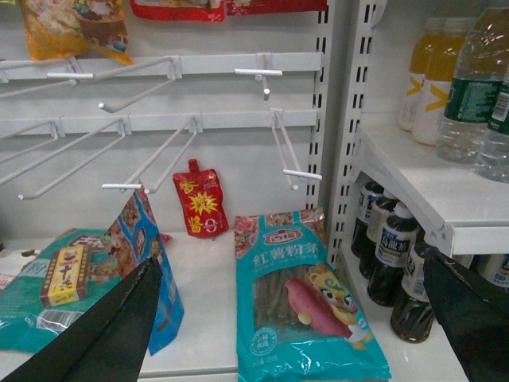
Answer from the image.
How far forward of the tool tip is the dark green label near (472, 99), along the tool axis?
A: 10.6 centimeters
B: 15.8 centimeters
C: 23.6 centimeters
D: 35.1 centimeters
D: 35.1 centimeters
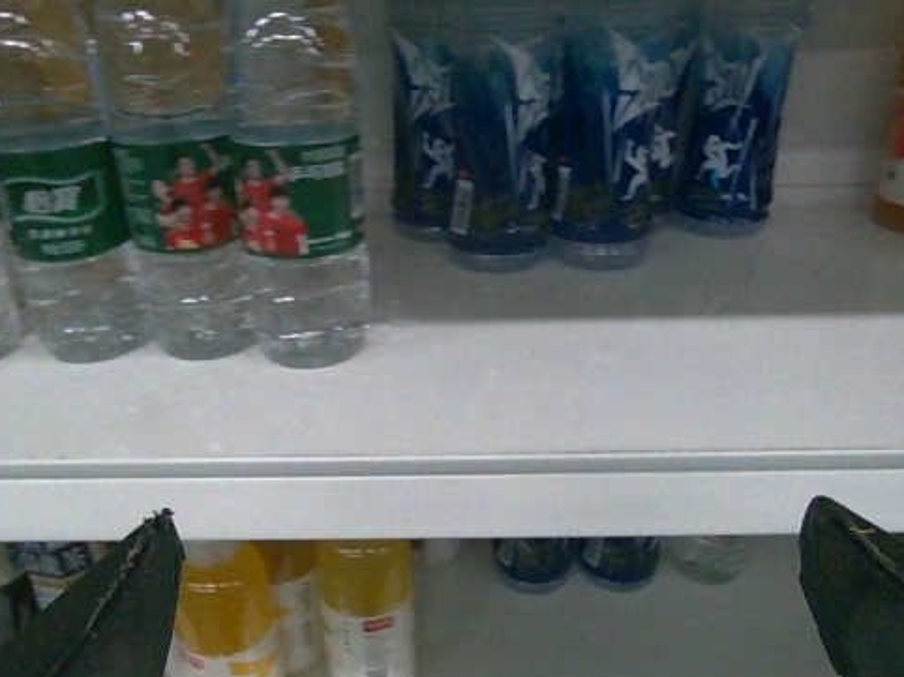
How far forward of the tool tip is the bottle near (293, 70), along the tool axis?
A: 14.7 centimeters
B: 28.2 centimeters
B: 28.2 centimeters
